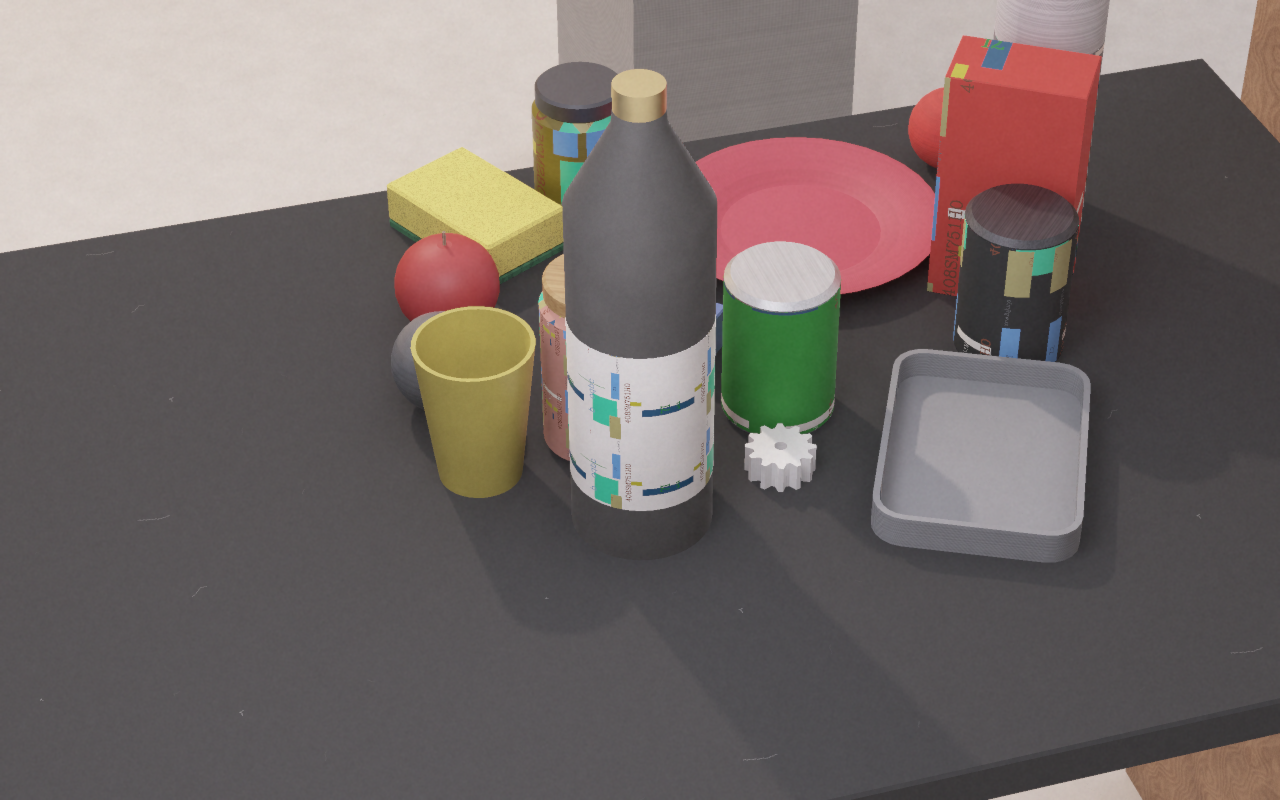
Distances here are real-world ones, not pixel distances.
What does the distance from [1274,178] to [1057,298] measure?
0.311 m

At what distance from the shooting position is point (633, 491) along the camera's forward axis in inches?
57.54

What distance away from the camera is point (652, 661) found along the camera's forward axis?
142.7 cm

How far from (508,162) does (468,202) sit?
1.683 metres

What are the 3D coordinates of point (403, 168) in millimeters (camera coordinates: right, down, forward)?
(-328, -321, 3397)

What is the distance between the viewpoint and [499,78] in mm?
3583

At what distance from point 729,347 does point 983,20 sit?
2.263 meters

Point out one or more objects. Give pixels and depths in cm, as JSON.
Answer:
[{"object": "tray", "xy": [983, 456], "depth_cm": 156.6}, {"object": "box", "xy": [1008, 134], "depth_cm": 161.5}]

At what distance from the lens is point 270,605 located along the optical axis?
146.6 cm

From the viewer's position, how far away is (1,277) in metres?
1.731

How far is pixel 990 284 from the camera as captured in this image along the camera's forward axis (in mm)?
1593

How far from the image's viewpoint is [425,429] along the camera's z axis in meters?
1.596

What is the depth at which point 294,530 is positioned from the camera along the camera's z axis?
1.519 m

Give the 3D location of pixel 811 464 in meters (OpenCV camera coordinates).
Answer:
(0.108, 0.041, 1.545)

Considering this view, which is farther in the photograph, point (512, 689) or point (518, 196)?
point (518, 196)

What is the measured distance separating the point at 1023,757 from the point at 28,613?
1.939ft

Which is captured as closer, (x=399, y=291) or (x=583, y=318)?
(x=583, y=318)

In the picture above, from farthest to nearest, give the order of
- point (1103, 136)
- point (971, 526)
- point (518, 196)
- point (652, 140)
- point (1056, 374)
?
point (1103, 136) > point (518, 196) > point (1056, 374) > point (971, 526) > point (652, 140)
